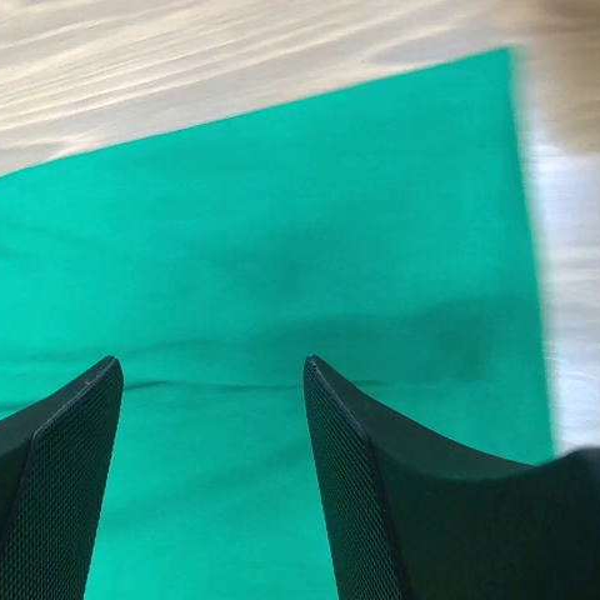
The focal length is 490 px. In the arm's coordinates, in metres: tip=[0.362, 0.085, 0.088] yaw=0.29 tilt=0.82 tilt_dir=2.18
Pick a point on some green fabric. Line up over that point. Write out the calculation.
Green fabric: pixel (346, 225)
Spot straight below the gripper: (267, 331)
Error right in the picture ≈ 0.033 m
Error up in the picture ≈ 0.044 m
Picture right, in the arm's axes = (cos(yaw), sin(yaw)) = (cos(0.29), sin(0.29)) = (0.958, 0.286)
Picture up, in the arm's axes = (-sin(yaw), cos(yaw)) = (-0.286, 0.958)
Move = error right × picture right + error up × picture up = 0.033 × (0.958, 0.286) + 0.044 × (-0.286, 0.958) = (0.019, 0.052) m
New position = tip + move = (0.362, 0.085) + (0.019, 0.052) = (0.381, 0.137) m
Distance to move = √(0.019² + 0.052²) = 0.055 m
Lined up before the move (within 0.02 m)? 0.055 ≥ 0.02, so no
